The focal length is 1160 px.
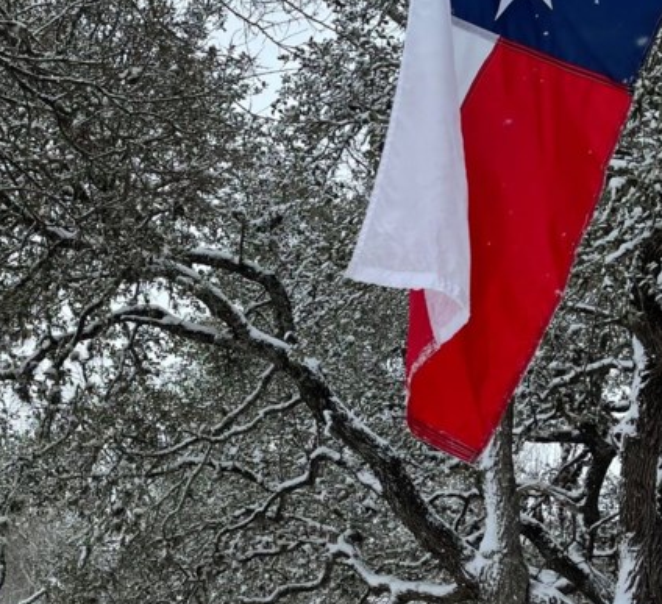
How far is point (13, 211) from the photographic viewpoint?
6.79 m

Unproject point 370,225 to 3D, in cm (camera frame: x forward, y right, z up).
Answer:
(352, 11, 22)

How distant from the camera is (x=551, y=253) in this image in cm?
362

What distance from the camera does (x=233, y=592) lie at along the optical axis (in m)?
13.4

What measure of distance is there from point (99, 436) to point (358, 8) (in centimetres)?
450

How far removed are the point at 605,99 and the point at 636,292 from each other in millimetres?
5608

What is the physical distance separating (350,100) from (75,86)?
13.2 ft

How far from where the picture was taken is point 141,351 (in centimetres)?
1022

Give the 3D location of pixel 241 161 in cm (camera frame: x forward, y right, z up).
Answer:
(796, -61, 95)

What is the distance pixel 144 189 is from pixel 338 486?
30.0ft

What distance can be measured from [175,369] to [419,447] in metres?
2.99

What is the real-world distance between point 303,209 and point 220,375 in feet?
6.96

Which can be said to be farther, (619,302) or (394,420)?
(394,420)

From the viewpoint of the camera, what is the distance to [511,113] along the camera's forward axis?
3750 mm

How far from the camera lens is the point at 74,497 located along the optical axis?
11.3 metres

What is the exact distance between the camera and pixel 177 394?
40.2ft

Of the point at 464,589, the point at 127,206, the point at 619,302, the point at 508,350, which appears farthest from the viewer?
the point at 464,589

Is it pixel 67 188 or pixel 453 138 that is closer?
pixel 453 138

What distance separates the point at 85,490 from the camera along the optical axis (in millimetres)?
11133

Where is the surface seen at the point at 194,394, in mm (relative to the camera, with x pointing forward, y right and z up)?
(12491, -1478, -995)

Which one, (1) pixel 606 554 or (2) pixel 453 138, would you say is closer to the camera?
(2) pixel 453 138

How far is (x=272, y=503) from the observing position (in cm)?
1230

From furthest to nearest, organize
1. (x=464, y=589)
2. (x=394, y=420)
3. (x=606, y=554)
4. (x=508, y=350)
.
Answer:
(x=606, y=554) > (x=394, y=420) > (x=464, y=589) > (x=508, y=350)
